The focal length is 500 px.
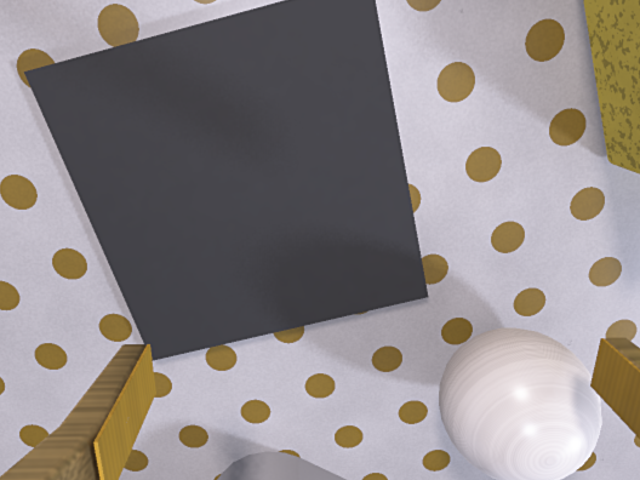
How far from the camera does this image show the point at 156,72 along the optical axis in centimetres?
12.4

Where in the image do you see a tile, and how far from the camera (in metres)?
[243,170], 0.134 metres

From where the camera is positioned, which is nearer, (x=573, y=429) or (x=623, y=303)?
(x=573, y=429)

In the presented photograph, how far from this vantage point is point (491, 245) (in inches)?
5.82

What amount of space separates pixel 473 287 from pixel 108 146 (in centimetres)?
11.2

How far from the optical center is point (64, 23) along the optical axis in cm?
12.2

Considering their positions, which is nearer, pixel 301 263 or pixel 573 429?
pixel 573 429

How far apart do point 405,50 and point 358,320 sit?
79 millimetres

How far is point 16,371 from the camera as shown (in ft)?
0.51

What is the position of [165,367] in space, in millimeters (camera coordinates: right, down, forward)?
(-50, 41, 158)

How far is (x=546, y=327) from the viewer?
0.522 ft

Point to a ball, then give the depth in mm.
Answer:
[520,406], 123 mm

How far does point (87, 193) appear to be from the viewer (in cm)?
13.4

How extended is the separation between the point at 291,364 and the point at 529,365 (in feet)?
0.23

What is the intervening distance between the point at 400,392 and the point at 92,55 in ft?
0.44

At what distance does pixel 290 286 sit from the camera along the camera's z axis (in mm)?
147

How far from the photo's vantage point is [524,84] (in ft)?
0.43

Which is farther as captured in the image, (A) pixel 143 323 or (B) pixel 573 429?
(A) pixel 143 323

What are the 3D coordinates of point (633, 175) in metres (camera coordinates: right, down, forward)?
(0.089, -0.018, 0.142)
